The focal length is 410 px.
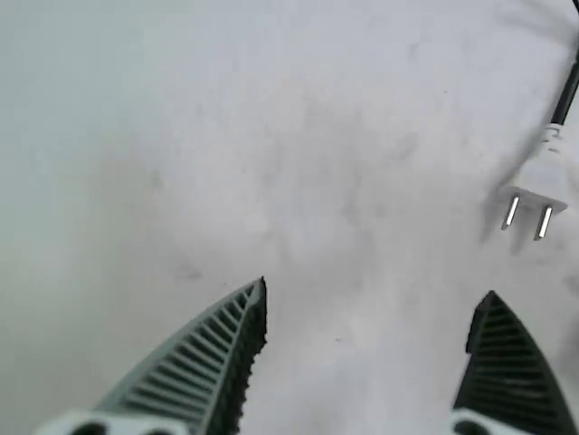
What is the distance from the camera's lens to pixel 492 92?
166mm

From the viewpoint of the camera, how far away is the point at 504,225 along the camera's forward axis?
0.502 ft

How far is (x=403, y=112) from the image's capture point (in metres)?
0.171

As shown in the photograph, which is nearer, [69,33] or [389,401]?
[389,401]

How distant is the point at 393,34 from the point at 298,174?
73 millimetres

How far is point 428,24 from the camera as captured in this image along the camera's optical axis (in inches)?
6.95

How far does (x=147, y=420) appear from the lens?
3.07 inches

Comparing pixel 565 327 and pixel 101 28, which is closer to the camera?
pixel 565 327

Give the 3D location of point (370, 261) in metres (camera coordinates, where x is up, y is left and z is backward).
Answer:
(-0.019, -0.035, -0.160)

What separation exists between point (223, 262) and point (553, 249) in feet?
0.411

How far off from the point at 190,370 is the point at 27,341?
12.2 cm

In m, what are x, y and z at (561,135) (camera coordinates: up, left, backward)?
(0.029, -0.108, -0.158)

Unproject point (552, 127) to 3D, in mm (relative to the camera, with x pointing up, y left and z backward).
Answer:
(32, -104, -157)

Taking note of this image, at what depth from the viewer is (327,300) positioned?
0.524ft

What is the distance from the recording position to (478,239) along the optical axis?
0.512ft

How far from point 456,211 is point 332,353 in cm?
7.2

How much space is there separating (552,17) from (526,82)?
0.102 ft

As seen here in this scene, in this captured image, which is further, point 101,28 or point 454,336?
point 101,28

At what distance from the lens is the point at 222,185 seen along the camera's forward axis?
0.177m

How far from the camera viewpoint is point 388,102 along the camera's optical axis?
0.567 feet

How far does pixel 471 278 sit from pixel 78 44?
207mm
